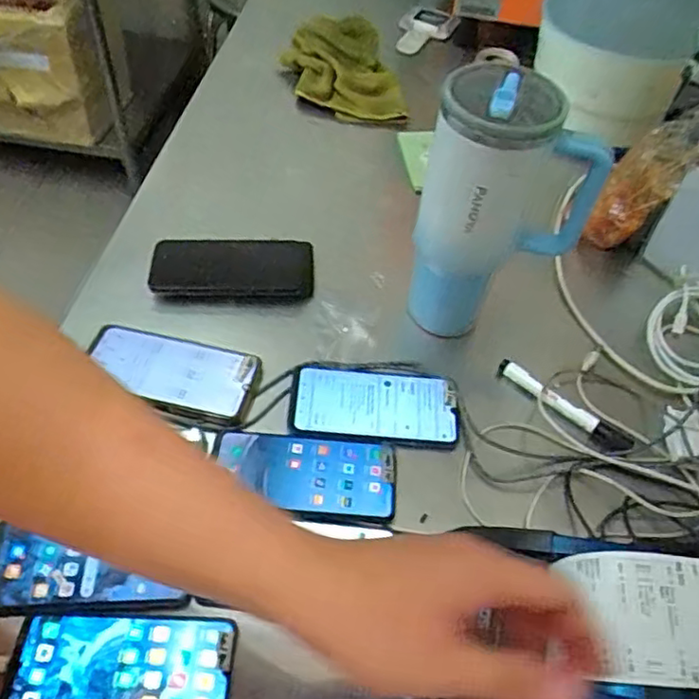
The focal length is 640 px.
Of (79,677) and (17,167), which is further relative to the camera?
(17,167)

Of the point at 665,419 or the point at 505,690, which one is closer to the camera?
the point at 505,690

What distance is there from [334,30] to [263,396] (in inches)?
26.47

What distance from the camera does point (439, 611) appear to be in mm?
294

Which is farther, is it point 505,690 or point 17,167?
point 17,167

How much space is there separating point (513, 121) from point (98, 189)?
70.06 inches

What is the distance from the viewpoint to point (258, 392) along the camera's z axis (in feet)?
2.059

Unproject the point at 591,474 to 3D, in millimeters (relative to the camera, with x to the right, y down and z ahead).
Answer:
(221, 114, 583)

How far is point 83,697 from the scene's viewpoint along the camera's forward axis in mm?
458

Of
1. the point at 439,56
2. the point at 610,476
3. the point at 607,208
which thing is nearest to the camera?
the point at 610,476

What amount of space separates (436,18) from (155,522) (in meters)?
0.999

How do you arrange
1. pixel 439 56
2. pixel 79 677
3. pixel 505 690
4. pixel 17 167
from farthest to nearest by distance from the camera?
pixel 17 167, pixel 439 56, pixel 79 677, pixel 505 690

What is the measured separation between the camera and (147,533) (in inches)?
12.04

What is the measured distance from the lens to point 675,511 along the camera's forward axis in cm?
55.7

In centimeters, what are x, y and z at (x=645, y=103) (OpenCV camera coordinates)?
(36.4, -30.2, 78.6)

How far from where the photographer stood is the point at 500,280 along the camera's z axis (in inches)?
26.57

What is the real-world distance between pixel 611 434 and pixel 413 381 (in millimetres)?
192

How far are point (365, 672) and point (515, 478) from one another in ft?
1.098

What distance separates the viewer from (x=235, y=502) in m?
0.307

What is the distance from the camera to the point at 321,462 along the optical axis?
22.57 inches

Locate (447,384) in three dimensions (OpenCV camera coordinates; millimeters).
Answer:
(96, 34, 625)

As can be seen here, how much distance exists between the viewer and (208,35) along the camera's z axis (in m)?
2.041

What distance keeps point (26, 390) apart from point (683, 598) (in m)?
0.414
